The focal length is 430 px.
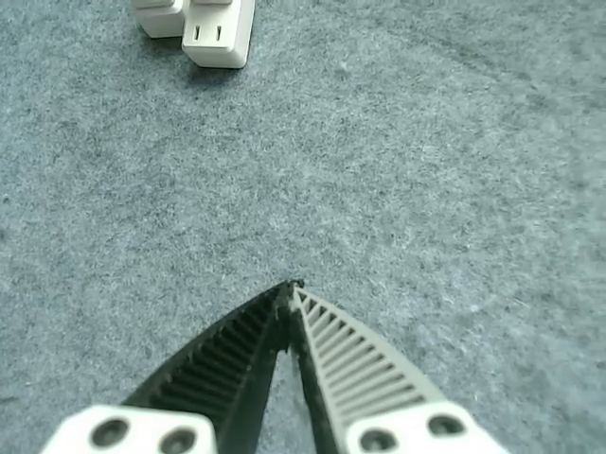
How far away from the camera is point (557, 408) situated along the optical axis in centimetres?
15.5

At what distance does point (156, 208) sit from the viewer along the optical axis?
0.703 ft

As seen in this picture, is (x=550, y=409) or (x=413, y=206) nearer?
(x=550, y=409)

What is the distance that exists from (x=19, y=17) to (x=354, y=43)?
0.223 metres

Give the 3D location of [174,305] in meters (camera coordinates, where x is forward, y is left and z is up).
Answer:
(0.198, 0.059, -0.037)

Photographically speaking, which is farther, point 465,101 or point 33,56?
point 33,56

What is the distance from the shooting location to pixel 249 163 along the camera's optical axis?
21.0cm

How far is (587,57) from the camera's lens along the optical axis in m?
0.188

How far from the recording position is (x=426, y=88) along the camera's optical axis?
200mm

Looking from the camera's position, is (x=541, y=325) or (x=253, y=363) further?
(x=541, y=325)

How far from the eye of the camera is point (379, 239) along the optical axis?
0.608 ft

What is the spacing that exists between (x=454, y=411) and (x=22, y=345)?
0.691ft

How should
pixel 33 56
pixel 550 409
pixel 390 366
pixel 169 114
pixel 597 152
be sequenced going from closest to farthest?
pixel 390 366
pixel 550 409
pixel 597 152
pixel 169 114
pixel 33 56

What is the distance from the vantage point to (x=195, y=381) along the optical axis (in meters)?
0.091

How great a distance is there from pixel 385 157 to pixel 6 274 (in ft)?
0.662

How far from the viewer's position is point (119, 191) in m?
0.222

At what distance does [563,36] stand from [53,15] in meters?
0.289

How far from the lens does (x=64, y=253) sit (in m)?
0.218

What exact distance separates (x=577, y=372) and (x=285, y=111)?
0.166 metres

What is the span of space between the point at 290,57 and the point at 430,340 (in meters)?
0.154

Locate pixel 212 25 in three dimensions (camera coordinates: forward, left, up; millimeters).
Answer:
(211, 44, 99)

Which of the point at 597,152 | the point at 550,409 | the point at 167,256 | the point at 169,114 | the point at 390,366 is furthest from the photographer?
the point at 169,114

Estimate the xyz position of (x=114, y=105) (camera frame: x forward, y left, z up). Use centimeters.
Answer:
(23.8, 10.4, 6.7)
